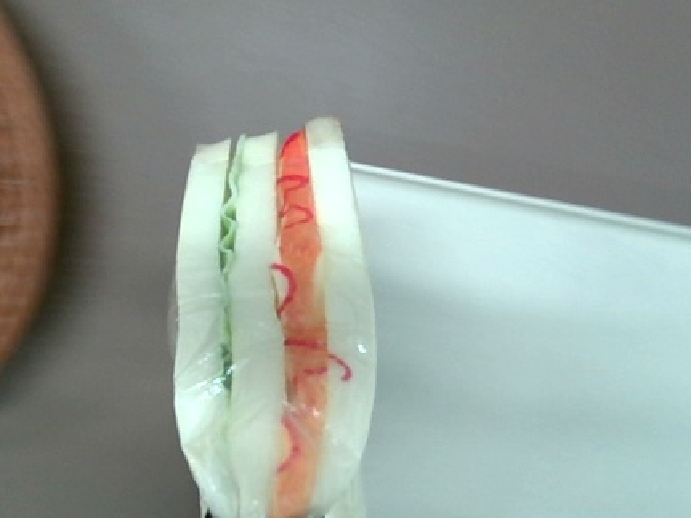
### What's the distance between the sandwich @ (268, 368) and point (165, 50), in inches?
Straight line: 9.9 inches.

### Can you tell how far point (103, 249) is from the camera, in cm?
Maybe 35.2 centimeters.

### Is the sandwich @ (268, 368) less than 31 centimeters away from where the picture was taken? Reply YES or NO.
YES.

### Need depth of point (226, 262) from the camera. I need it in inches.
It's about 6.4 inches away.

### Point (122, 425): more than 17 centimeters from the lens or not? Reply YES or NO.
YES.

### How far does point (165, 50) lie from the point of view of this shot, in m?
0.338 meters or so.

